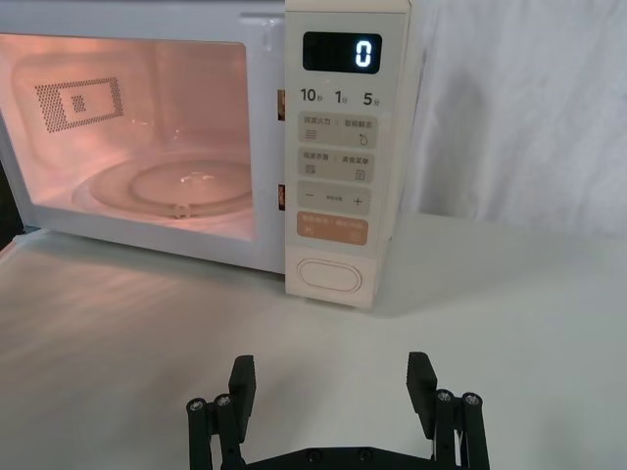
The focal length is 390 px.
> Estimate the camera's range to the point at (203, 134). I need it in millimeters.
642
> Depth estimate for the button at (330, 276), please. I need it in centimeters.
34.0
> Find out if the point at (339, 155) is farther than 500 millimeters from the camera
no
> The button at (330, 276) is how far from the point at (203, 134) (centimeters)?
41.6
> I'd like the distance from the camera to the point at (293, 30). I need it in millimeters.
257
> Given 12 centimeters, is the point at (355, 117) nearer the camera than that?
no
